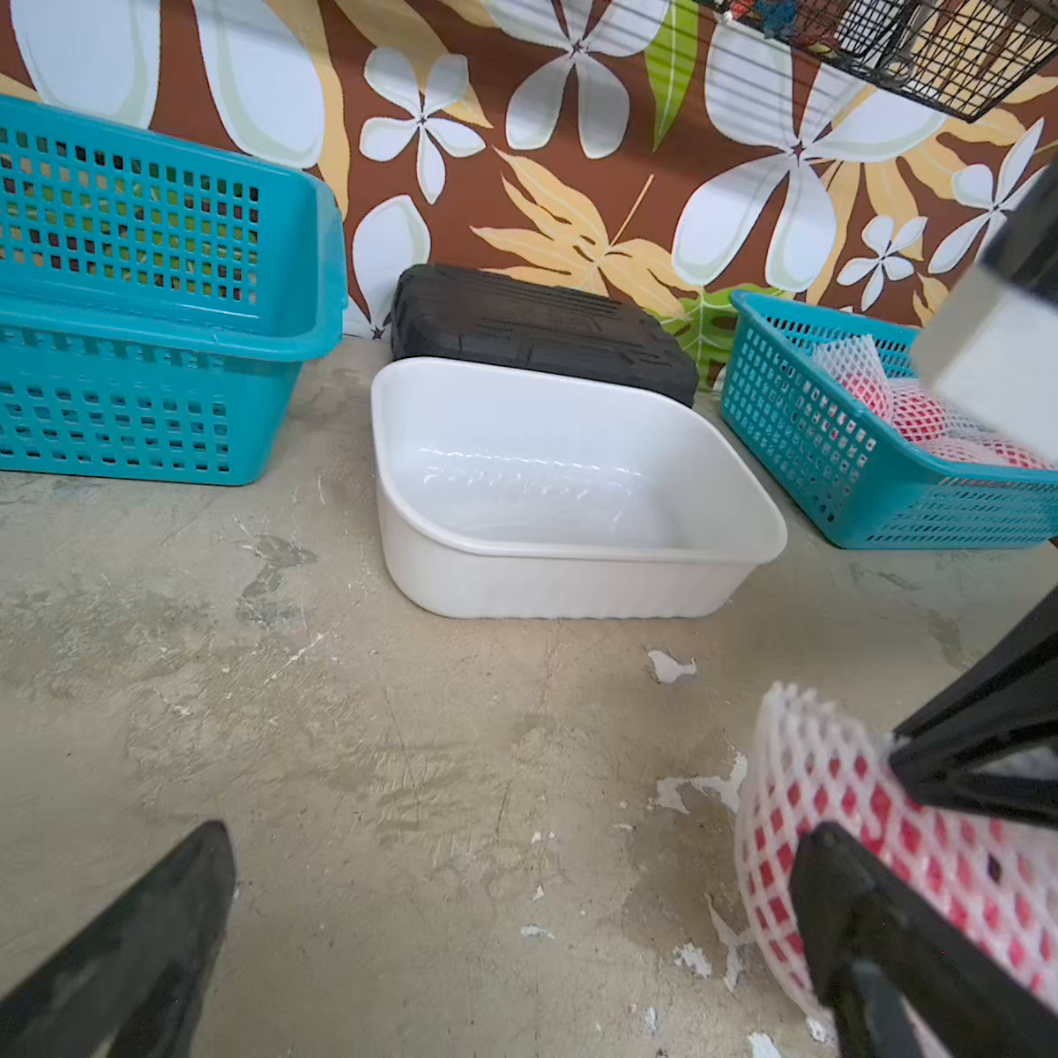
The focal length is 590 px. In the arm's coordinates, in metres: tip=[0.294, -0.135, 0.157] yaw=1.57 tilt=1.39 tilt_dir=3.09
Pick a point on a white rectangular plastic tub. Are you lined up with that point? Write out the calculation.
White rectangular plastic tub: pixel (566, 497)
Where the gripper would land if it went straight down: below the picture
Error right in the picture ≈ 0.075 m
Error up in the picture ≈ 0.299 m
Picture right, in the arm's axes = (cos(yaw), sin(yaw)) = (cos(1.57), sin(1.57)) = (0.001, 1.000)
Picture up, in the arm's axes = (-sin(yaw), cos(yaw)) = (-1.000, 0.001)
Move = error right × picture right + error up × picture up = 0.075 × (0.001, 1.000) + 0.299 × (-1.000, 0.001) = (-0.299, 0.075) m
Target = tip + move = (0.294, -0.135) + (-0.299, 0.075) = (-0.005, -0.060) m
Length of the move = √((-0.299)² + 0.075²) = 0.308 m
Lined up (within 0.02 m)? 0.308 ≥ 0.02, so no
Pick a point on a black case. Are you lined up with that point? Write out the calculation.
Black case: pixel (466, 314)
Where the gripper would land if it went straight down: below the picture
Error right in the picture ≈ -0.021 m
Error up in the picture ≈ 0.388 m
Picture right, in the arm's axes = (cos(yaw), sin(yaw)) = (cos(1.57), sin(1.57)) = (0.001, 1.000)
Picture up, in the arm's axes = (-sin(yaw), cos(yaw)) = (-1.000, 0.001)
Move = error right × picture right + error up × picture up = -0.021 × (0.001, 1.000) + 0.388 × (-1.000, 0.001) = (-0.388, -0.021) m
Target = tip + move = (0.294, -0.135) + (-0.388, -0.021) = (-0.094, -0.156) m
Length of the move = √((-0.388)² + (-0.021)²) = 0.389 m
Lined up (within 0.02 m)? 0.389 ≥ 0.02, so no
